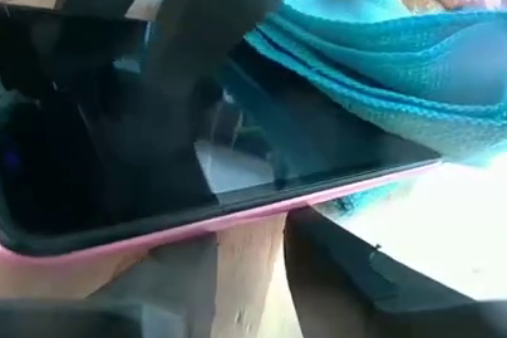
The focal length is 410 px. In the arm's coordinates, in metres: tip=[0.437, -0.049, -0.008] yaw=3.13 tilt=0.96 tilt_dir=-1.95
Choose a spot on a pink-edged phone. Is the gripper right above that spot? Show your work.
Pink-edged phone: pixel (136, 160)
Spot straight below the gripper: (253, 222)
Offset right in the picture ≈ -0.037 m
Offset up in the picture ≈ 0.004 m
Picture right, in the arm's axes = (cos(yaw), sin(yaw)) = (cos(3.13), sin(3.13)) = (-1.000, 0.012)
Picture up, in the arm's axes = (-sin(yaw), cos(yaw)) = (-0.012, -1.000)
Move = offset right × picture right + offset up × picture up = -0.037 × (-1.000, 0.012) + 0.004 × (-0.012, -1.000) = (0.037, -0.004) m
Target = tip + move = (0.437, -0.049) + (0.037, -0.004) = (0.474, -0.053) m
Distance to move = √(0.037² + (-0.004)²) = 0.037 m
Lined up (within 0.02 m)? 0.037 ≥ 0.02, so no
